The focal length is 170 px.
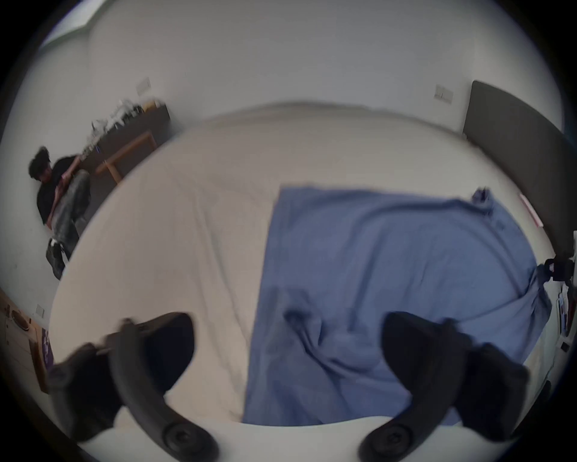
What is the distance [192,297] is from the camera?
18.8 cm

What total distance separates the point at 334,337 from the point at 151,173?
2.362 ft

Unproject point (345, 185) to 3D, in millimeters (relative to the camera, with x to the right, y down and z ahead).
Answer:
(106, -86, 300)

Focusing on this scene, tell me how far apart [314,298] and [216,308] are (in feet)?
0.380

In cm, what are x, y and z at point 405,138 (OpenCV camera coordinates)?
(43.4, -34.8, 47.7)

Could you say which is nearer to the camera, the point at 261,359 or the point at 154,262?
the point at 261,359

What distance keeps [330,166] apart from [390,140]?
31.3 centimetres

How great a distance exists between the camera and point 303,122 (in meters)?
0.583

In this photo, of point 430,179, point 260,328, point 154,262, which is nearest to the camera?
point 260,328

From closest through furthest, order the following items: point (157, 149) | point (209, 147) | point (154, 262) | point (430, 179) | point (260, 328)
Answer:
point (260, 328), point (154, 262), point (430, 179), point (209, 147), point (157, 149)

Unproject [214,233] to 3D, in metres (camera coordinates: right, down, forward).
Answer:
(-0.117, 0.002, 0.253)

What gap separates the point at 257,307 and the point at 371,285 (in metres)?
0.135

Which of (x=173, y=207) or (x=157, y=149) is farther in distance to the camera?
(x=157, y=149)

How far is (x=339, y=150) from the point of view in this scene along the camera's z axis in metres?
0.397

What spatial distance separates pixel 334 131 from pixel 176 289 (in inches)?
23.58

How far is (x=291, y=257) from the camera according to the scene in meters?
0.215

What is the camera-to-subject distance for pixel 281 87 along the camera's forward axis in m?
0.796

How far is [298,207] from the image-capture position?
0.271m

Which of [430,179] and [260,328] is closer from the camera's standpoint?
[260,328]

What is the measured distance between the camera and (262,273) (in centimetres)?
20.5

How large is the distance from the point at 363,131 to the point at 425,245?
1.562 ft

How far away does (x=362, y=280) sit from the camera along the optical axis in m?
0.186

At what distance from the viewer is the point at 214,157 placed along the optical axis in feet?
1.464
